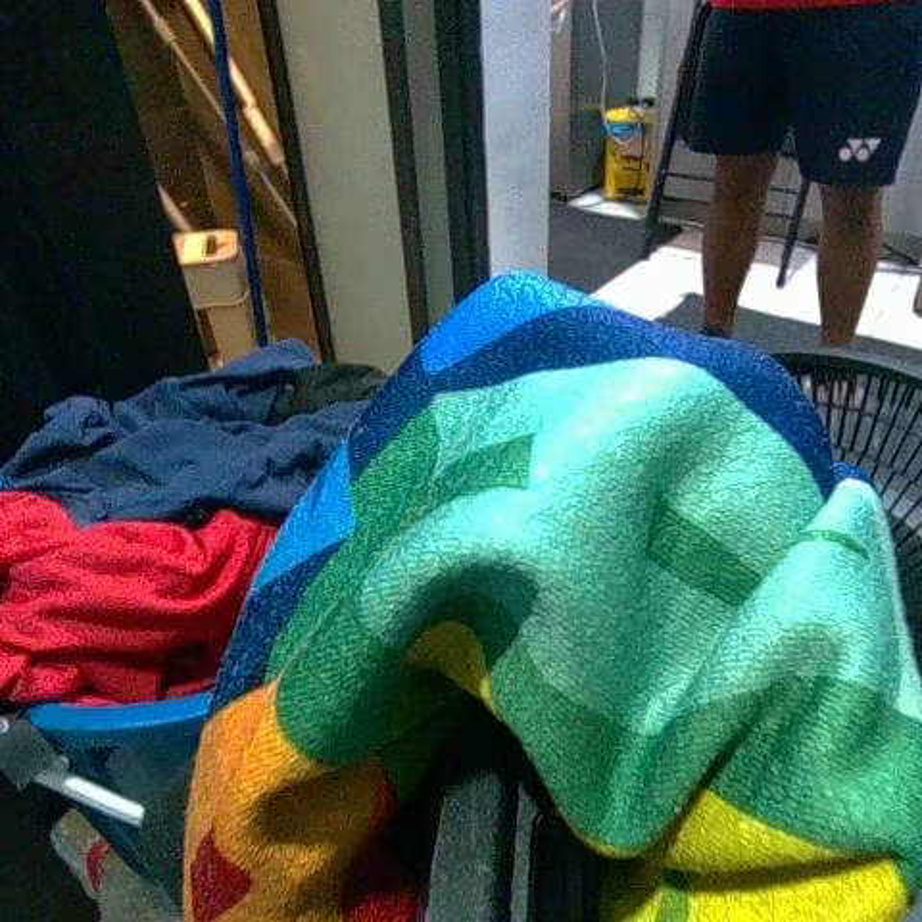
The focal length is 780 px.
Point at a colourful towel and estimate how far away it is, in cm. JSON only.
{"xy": [609, 579], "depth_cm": 6.3}
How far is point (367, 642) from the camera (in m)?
0.07
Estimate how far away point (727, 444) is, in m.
0.07
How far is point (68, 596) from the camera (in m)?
0.38
